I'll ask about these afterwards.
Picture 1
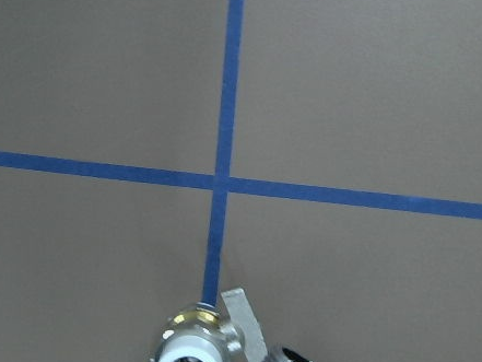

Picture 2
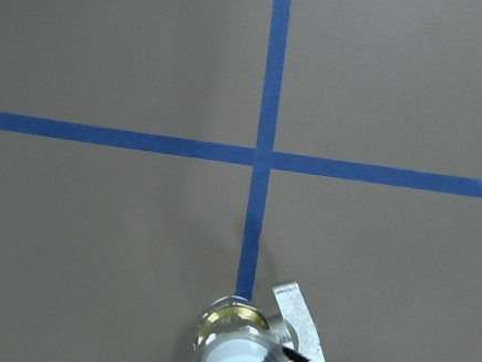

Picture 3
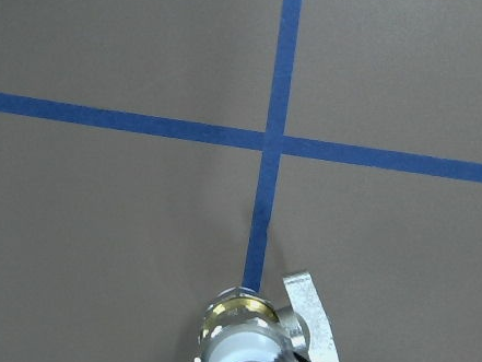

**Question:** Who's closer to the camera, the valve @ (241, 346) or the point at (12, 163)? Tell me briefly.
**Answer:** That would be the valve @ (241, 346).

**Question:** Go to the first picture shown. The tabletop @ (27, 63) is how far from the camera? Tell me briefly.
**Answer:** Close to 33.3 centimeters.

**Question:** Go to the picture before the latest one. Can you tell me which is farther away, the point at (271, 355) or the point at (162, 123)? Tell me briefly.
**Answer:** The point at (162, 123) is farther.

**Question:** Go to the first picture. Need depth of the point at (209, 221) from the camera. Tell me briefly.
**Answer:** Roughly 33.3 centimeters.

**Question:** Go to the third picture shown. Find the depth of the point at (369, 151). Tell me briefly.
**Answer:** It's roughly 27.3 centimeters from the lens.

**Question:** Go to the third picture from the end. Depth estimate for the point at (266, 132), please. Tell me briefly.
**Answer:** 33.3 centimeters.

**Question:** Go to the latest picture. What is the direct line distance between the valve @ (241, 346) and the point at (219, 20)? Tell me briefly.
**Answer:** About 16.7 centimeters.

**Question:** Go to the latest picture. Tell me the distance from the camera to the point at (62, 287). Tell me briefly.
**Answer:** 26.9 centimeters or so.

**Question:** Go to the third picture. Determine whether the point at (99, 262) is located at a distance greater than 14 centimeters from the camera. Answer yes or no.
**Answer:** yes

